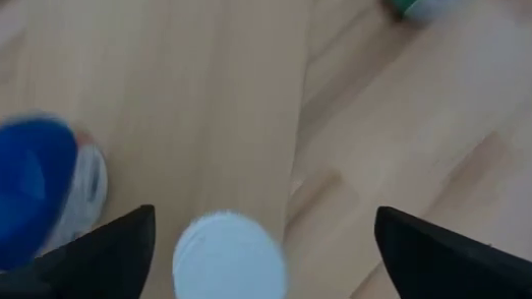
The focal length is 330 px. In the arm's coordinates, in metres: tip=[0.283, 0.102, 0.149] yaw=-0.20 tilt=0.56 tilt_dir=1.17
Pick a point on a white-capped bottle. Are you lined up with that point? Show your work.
White-capped bottle: at (229, 274)
Where the gripper would land: (258, 225)
Offset right in the image ~ -0.013 m
Offset up in the image ~ -0.019 m
Image right, in the arm's axes = (cos(yaw), sin(yaw)) = (cos(-0.20), sin(-0.20)) = (0.980, -0.199)
Image up, in the arm's axes = (-sin(yaw), cos(yaw)) = (0.199, 0.980)
Move = offset right * image right + offset up * image up = -0.013 * (0.980, -0.199) + (-0.019) * (0.199, 0.980) = (-0.017, -0.016) m
Goal = tip + move = (0.283, 0.102) + (-0.017, -0.016) = (0.266, 0.086) m
Length of the move = sqrt((-0.017)**2 + (-0.016)**2) = 0.023 m
Lined up (within 0.02 m)? 0.023 >= 0.02, so no
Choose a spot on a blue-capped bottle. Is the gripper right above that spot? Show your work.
Blue-capped bottle: at (6, 192)
Where the gripper would land: (258, 225)
Offset right in the image ~ -0.097 m
Offset up in the image ~ 0.012 m
Image right, in the arm's axes = (cos(yaw), sin(yaw)) = (cos(-0.20), sin(-0.20)) = (0.980, -0.199)
Image up, in the arm's axes = (-sin(yaw), cos(yaw)) = (0.199, 0.980)
Move = offset right * image right + offset up * image up = -0.097 * (0.980, -0.199) + 0.012 * (0.199, 0.980) = (-0.093, 0.031) m
Goal = tip + move = (0.283, 0.102) + (-0.093, 0.031) = (0.190, 0.133) m
Length of the move = sqrt((-0.093)**2 + 0.031**2) = 0.098 m
Lined up (within 0.02 m)? 0.098 >= 0.02, so no
